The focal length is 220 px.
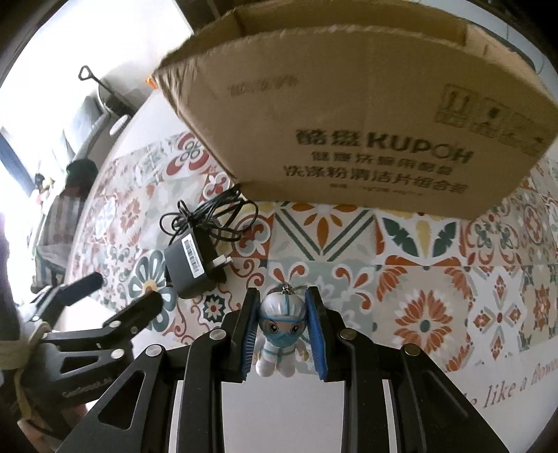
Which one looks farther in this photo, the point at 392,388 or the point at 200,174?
the point at 200,174

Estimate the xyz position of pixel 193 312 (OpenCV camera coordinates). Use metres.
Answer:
(-0.086, 0.070, 0.187)

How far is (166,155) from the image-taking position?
0.286m

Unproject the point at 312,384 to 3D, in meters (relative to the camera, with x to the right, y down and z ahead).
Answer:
(0.024, 0.115, 0.142)

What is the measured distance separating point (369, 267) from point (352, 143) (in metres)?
0.100

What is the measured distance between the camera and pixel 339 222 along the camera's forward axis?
0.182 m

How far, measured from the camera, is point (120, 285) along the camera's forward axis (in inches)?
8.85

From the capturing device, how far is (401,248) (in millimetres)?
161

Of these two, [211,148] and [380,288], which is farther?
[380,288]

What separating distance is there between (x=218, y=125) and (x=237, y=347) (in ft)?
0.372

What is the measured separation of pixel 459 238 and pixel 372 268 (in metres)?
0.093

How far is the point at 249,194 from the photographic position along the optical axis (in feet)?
0.636

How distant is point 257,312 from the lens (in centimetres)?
10.7

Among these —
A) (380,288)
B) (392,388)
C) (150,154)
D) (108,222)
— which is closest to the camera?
(392,388)

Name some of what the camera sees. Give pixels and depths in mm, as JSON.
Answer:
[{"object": "big cardboard box", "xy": [348, 115], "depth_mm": 87}, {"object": "small figurine keychain", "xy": [280, 335], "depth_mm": 100}]

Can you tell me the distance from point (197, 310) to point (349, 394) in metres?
0.172

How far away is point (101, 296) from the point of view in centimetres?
23.0

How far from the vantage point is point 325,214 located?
0.616ft
